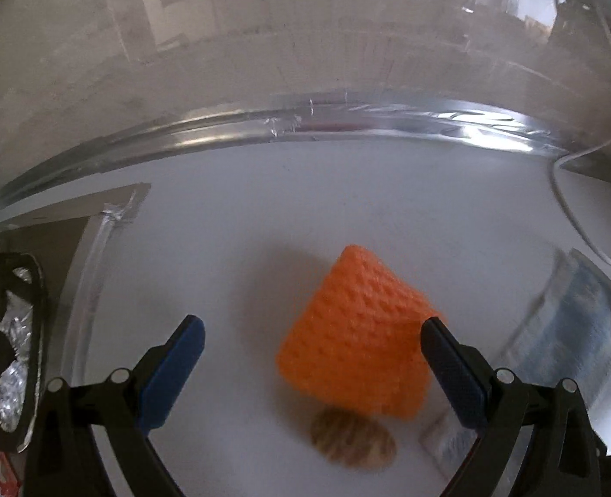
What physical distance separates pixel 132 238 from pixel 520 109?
379 mm

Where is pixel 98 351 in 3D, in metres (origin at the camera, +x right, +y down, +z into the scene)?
(-0.146, 0.072, 0.135)

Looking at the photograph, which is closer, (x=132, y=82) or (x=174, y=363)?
(x=174, y=363)

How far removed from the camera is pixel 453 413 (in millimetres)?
106

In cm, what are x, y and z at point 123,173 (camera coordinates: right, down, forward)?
(-19.3, -7.9, 22.7)

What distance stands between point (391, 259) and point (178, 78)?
0.226 m

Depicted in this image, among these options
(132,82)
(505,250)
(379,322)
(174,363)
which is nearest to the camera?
(174,363)

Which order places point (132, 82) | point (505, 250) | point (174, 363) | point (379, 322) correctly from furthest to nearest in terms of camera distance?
1. point (132, 82)
2. point (505, 250)
3. point (379, 322)
4. point (174, 363)

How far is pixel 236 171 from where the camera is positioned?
0.678ft

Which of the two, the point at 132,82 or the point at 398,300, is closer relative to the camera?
the point at 398,300

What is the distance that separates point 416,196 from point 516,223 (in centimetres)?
9.0

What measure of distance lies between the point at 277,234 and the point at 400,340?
4.02 inches

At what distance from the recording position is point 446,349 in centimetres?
8.0

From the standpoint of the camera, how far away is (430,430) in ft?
0.339

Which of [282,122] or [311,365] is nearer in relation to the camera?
[311,365]

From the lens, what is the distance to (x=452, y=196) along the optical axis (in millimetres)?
178

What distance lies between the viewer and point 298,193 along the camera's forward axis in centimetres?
18.8

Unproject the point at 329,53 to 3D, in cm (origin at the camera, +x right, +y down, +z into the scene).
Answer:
(1.8, -15.1, 16.7)

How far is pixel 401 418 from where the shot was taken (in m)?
0.100

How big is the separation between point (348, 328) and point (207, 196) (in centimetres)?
15.1

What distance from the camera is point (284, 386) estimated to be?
0.407 ft

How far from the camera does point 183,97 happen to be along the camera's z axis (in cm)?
19.7

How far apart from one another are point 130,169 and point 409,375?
297mm
